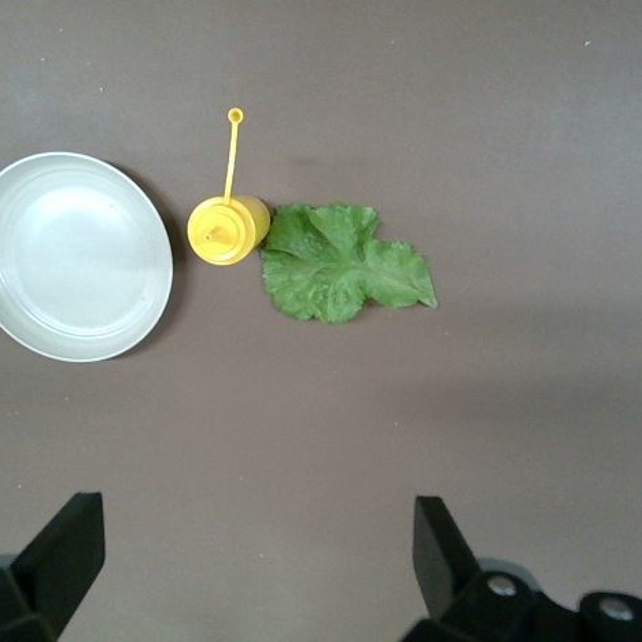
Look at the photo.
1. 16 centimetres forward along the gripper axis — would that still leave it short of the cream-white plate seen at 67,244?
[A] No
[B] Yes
B
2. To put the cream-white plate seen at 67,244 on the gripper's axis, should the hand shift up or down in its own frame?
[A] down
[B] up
B
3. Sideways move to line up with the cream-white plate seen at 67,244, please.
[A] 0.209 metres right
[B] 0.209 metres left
B
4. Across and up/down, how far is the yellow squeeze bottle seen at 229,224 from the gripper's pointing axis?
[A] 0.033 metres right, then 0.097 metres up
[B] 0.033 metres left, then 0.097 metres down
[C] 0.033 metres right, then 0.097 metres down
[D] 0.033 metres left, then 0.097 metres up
D
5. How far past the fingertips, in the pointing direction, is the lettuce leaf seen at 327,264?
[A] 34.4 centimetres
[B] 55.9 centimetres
A
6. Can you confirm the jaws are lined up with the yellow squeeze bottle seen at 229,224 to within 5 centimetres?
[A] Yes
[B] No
B
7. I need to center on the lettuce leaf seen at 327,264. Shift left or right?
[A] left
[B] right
B
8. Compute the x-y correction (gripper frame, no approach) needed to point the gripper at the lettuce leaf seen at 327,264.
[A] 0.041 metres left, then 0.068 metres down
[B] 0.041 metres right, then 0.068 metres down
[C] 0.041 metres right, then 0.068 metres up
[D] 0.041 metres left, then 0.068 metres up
C
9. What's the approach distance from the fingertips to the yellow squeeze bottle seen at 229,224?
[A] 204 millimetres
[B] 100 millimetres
A
